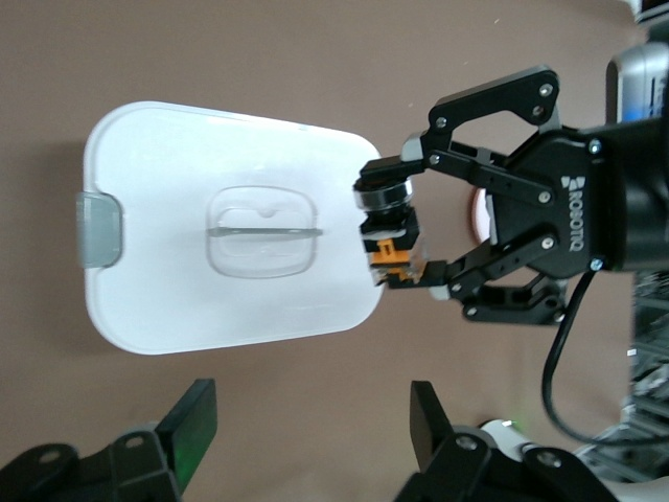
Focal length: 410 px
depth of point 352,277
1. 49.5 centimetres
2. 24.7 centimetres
1
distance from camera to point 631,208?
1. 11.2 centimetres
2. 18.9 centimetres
2
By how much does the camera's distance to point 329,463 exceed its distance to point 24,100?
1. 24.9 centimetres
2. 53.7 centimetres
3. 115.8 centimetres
1
